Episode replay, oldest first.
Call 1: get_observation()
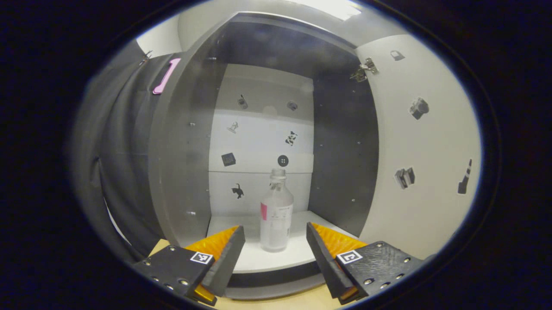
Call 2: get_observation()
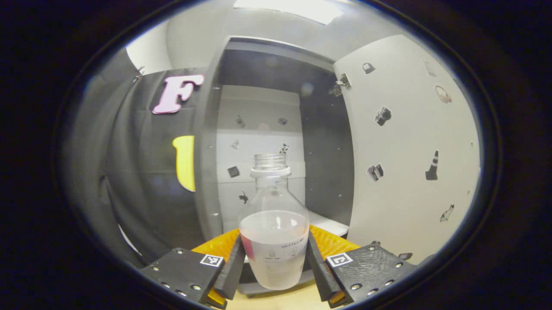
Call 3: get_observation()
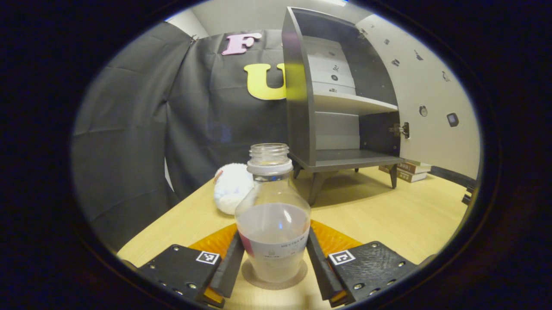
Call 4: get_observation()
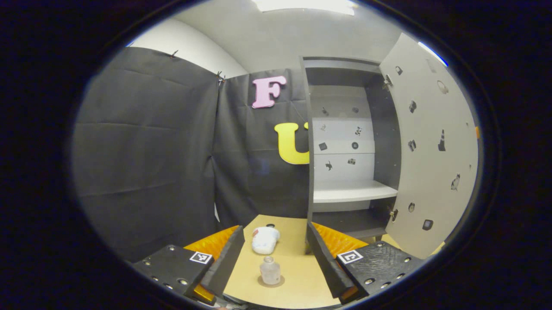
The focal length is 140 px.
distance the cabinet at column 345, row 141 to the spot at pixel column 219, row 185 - 99.6 cm
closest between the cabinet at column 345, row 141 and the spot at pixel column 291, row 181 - the cabinet at column 345, row 141
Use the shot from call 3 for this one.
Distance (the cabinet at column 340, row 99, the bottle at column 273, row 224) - 40.2 cm
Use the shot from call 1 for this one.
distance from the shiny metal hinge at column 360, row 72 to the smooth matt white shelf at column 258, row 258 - 58.8 cm
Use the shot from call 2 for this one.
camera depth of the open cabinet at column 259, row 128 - 55.9 cm
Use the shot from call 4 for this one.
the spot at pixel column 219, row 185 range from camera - 105.3 cm
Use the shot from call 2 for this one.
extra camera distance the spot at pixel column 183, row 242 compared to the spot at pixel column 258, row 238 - 41.4 cm
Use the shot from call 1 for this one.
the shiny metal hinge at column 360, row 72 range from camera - 26.6 cm
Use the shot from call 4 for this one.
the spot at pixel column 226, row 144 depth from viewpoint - 107.4 cm
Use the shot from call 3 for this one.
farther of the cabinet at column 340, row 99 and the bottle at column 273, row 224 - the cabinet
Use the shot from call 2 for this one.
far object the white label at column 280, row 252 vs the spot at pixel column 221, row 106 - the spot at pixel column 221, row 106
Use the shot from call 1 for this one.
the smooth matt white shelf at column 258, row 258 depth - 20.8 cm
